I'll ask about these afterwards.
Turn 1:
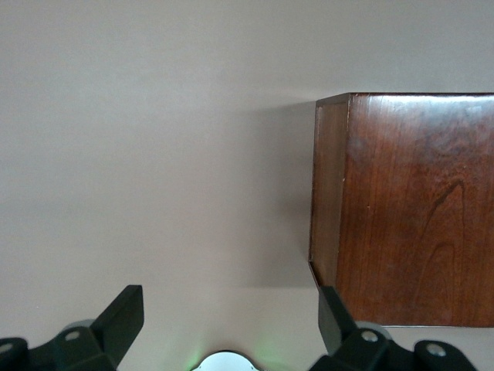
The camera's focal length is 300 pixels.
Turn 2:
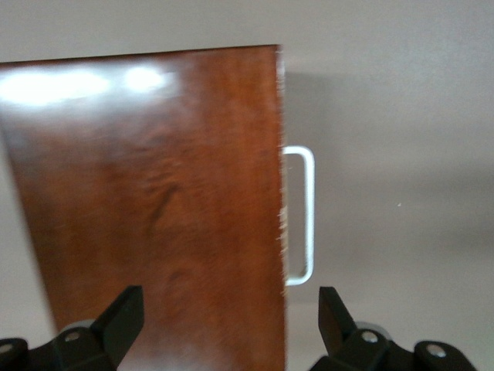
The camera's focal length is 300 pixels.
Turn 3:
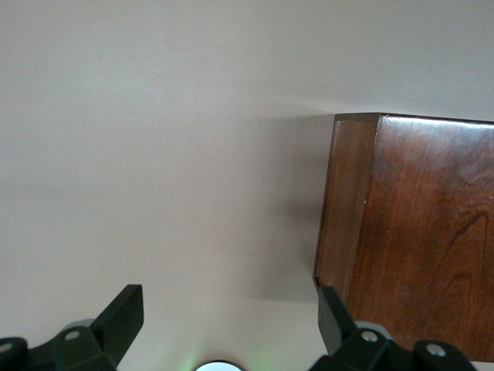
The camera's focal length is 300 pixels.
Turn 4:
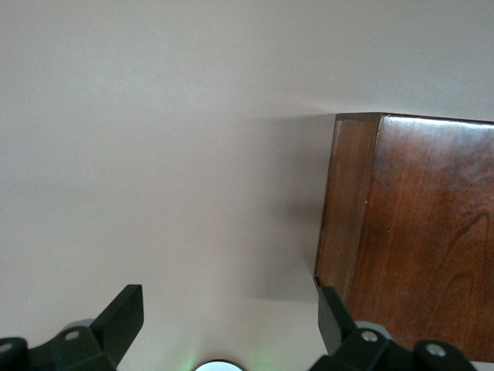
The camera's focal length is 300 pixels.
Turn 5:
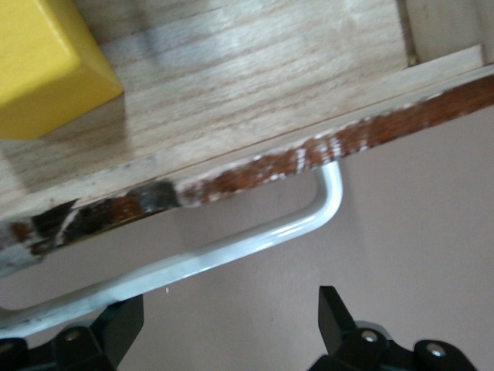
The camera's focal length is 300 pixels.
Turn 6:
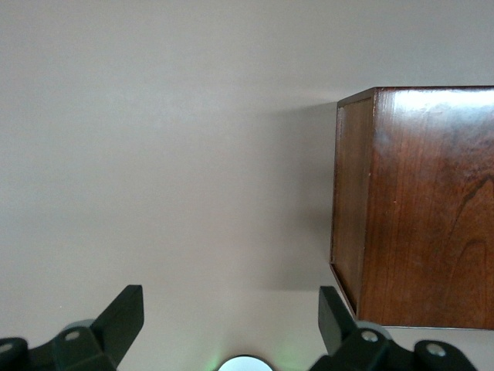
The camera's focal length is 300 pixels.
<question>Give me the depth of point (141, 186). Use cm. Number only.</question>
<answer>64.3</answer>
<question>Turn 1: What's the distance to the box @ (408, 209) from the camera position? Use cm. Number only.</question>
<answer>41.1</answer>
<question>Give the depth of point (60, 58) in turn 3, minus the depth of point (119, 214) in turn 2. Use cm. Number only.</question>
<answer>26.9</answer>
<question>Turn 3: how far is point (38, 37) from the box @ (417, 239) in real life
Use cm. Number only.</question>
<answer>72.0</answer>
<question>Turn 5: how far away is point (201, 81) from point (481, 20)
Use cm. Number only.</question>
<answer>12.7</answer>
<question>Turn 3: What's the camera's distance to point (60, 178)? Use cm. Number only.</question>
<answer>60.6</answer>
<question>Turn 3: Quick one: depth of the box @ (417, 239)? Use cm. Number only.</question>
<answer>39.8</answer>
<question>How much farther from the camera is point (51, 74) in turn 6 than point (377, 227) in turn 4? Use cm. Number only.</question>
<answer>21.4</answer>
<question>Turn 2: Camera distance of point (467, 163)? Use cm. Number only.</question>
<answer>46.9</answer>
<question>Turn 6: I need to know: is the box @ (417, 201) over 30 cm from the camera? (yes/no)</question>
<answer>yes</answer>
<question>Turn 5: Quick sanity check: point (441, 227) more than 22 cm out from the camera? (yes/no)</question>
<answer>yes</answer>
